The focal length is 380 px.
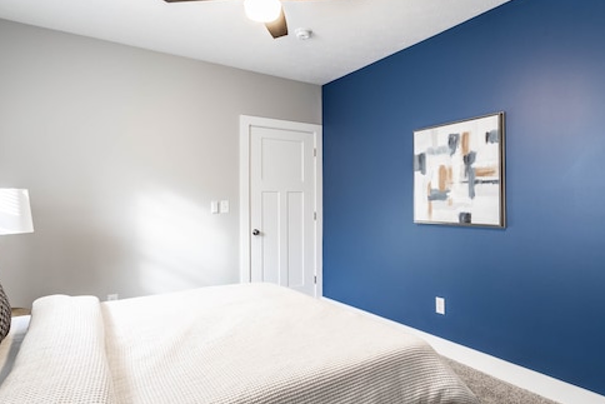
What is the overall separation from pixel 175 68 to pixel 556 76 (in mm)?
2951

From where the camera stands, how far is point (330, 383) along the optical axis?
1.16m

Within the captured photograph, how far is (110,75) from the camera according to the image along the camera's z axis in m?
3.18

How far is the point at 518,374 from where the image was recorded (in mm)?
2307

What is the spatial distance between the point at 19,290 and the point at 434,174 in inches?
124

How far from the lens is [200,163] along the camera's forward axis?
3.54 metres

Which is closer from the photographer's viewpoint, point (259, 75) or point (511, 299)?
point (511, 299)

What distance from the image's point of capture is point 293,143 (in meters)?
4.06

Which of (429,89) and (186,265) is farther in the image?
(186,265)

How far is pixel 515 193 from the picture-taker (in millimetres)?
2335

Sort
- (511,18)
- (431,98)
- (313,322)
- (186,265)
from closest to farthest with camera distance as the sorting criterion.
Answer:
(313,322) < (511,18) < (431,98) < (186,265)

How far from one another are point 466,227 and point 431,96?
106 cm

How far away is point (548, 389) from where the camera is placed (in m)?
2.14

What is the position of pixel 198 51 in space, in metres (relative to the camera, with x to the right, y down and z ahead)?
(-0.88, -1.29, 3.34)

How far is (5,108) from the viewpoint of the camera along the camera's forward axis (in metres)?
2.86

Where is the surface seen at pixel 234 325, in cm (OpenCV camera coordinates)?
(-28, 53, 164)

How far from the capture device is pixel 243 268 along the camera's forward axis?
3.73m

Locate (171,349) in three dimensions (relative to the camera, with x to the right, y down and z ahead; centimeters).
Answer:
(-46, 53, 139)

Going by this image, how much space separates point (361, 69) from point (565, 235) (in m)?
2.36

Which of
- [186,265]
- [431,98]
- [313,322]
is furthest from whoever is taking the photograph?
[186,265]

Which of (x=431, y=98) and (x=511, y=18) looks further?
(x=431, y=98)

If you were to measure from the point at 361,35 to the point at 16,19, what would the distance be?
2.48 m

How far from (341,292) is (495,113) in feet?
7.64
